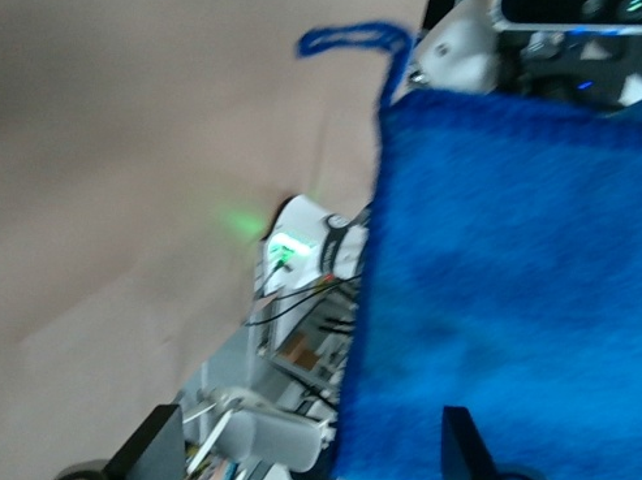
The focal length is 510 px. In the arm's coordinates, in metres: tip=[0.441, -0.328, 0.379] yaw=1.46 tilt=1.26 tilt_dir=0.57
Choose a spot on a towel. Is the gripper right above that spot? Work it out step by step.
Towel: at (561, 285)
Where the gripper would land: left of the image
Gap right in the image ~ 0.078 m
Gap up in the image ~ 0.023 m
Image right, in the arm's axes = (cos(yaw), sin(yaw)) = (cos(1.46), sin(1.46)) = (0.111, 0.994)
Image up, in the arm's axes = (-sin(yaw), cos(yaw)) = (-0.994, 0.111)
Move = gap right * image right + gap up * image up = 0.078 * (0.111, 0.994) + 0.023 * (-0.994, 0.111) = (-0.014, 0.080) m
Goal = tip + move = (0.441, -0.328) + (-0.014, 0.080) = (0.427, -0.248) m
Distance to move = sqrt((-0.014)**2 + 0.080**2) = 0.081 m
Lined up (within 0.02 m)? 0.081 >= 0.02, so no
